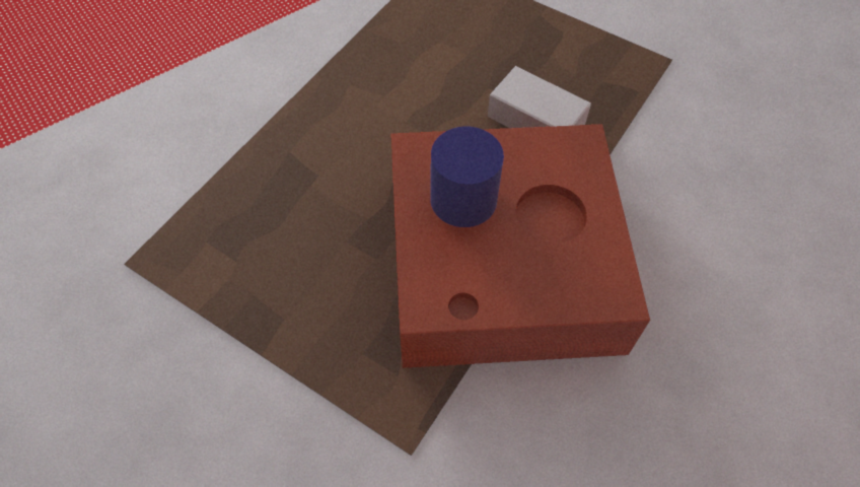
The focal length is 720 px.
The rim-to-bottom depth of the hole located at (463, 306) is 0.006m.
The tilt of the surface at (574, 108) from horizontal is 0°.
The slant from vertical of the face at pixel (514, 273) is 90°.
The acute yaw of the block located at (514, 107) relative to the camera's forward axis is 55°.
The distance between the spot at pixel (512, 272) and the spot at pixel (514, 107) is 0.151m.
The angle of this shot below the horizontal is 59°.
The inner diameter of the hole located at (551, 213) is 0.043m.
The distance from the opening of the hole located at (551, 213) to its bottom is 0.008m.
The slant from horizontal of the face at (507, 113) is 90°.
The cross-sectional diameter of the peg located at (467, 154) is 0.041m.
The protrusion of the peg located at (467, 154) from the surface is 0.044m.
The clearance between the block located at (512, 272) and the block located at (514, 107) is 0.014m.
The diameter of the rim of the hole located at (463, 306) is 0.017m.
